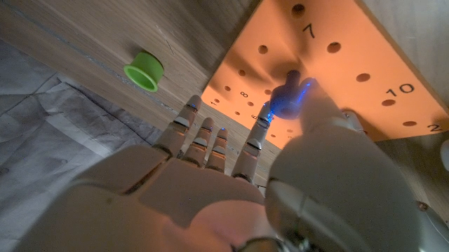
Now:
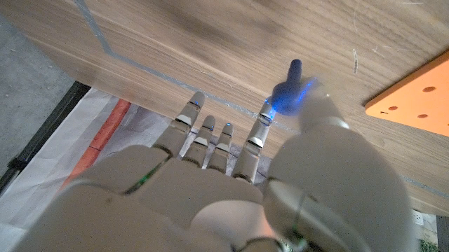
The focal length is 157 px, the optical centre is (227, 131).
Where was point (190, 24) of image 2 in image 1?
out of view
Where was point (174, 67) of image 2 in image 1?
out of view
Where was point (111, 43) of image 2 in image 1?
out of view
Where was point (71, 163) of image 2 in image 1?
out of view
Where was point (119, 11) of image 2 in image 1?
out of view
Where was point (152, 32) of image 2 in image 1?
out of view
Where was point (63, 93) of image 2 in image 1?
out of view
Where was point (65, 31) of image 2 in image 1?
out of view
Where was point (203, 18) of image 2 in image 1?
out of view
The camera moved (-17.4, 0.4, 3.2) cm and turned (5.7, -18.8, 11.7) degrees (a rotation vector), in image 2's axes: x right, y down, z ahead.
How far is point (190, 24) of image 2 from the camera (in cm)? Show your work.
In image 1: out of view, so can't triangulate
Estimated depth: about 20.7 cm
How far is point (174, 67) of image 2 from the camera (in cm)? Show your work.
In image 1: out of view, so can't triangulate
Estimated depth: about 29.6 cm
